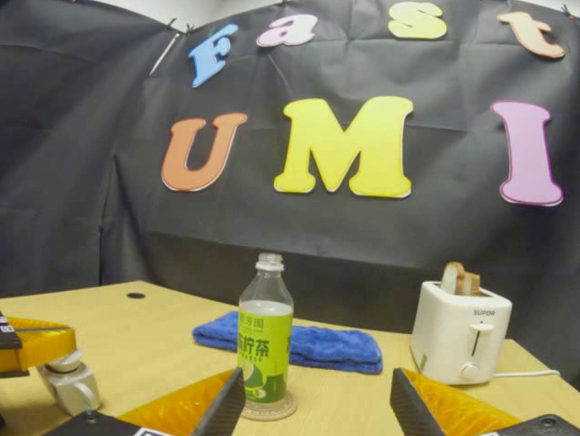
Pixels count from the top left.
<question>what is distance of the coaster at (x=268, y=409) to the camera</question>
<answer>28.8 cm</answer>
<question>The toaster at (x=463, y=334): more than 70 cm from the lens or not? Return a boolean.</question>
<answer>false</answer>
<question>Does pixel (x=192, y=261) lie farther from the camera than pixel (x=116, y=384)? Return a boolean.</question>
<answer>true</answer>
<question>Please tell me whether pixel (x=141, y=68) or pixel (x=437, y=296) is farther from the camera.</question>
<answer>pixel (x=141, y=68)</answer>
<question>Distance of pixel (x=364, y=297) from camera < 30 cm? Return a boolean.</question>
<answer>false</answer>
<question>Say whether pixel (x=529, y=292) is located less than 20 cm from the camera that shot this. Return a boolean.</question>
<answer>false</answer>
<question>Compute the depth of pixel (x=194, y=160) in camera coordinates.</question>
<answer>97.4 cm</answer>
